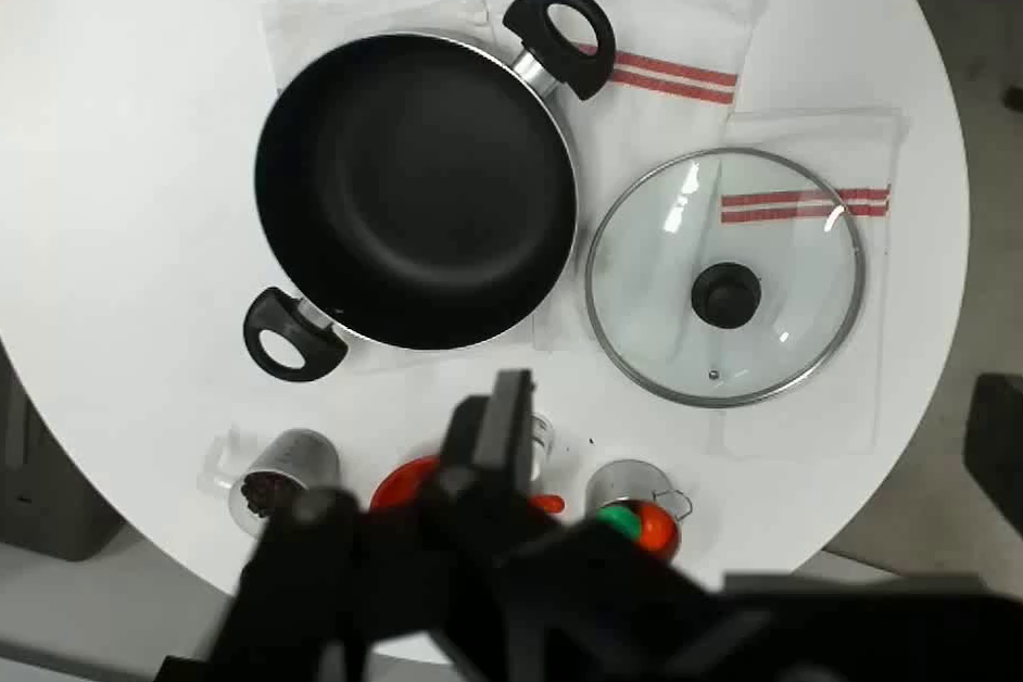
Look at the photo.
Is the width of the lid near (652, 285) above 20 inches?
no

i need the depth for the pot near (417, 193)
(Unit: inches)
27.4 inches.

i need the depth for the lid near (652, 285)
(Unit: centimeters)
Roughly 72.6 centimeters from the viewpoint.

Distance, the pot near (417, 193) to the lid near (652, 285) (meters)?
I'd say 0.223 meters.

